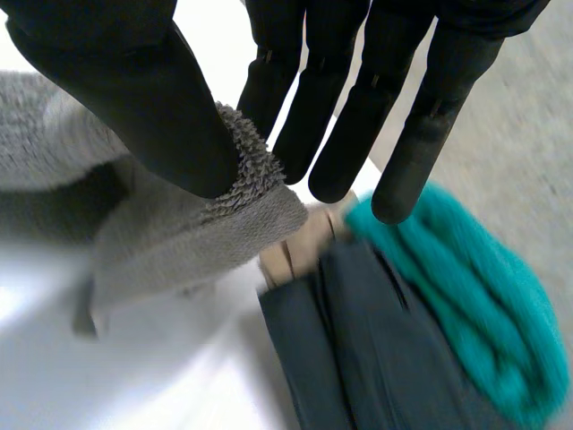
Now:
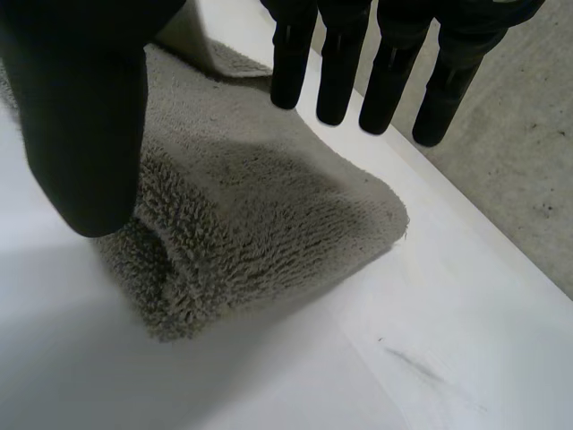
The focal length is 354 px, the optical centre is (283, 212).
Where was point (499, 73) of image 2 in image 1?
out of view
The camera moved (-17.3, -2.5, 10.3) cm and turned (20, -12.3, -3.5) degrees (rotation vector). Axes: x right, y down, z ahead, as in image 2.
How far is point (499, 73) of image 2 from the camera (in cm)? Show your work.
Same point in image 1: out of view, so can't triangulate
Estimated depth ≈ 59.0 cm
